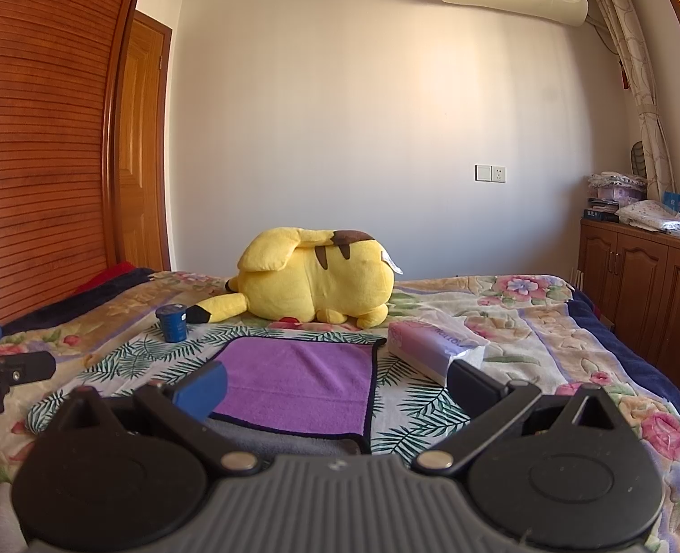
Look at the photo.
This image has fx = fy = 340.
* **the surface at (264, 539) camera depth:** 0.04 metres.
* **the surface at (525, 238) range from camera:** 1.57 metres.
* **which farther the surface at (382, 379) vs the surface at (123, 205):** The surface at (123, 205).
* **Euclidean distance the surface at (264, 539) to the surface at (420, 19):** 2.03 metres.
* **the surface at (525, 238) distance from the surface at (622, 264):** 0.57 metres.
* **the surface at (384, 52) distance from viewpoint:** 1.48 metres.
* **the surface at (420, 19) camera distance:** 1.39 metres.
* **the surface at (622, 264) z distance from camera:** 1.09 metres.
